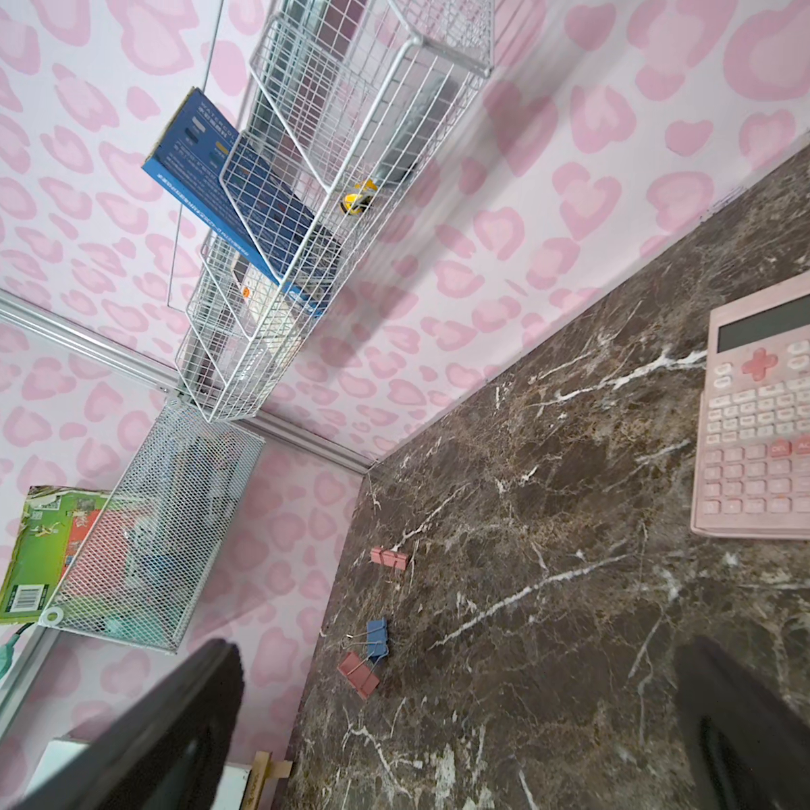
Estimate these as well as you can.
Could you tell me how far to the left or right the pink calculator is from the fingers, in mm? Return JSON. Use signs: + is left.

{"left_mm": -194}

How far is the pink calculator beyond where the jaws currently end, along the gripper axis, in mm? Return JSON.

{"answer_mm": 183}

